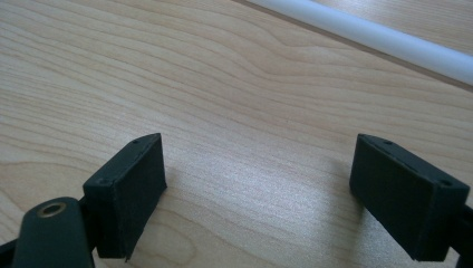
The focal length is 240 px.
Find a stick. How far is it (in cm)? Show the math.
Pixel: (369, 37)
Endpoints: (359, 43), (368, 21)
Size in pixels = sqrt((368 - 359)^2 + (43 - 21)^2) = 24 px
True size: about 1.4 cm
Depth = focal length * true size / size in pixels = 240 * 1.4 / 24 = 14.0 cm
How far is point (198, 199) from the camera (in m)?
0.100
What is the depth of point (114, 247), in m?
0.063
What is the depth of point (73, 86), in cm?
12.9
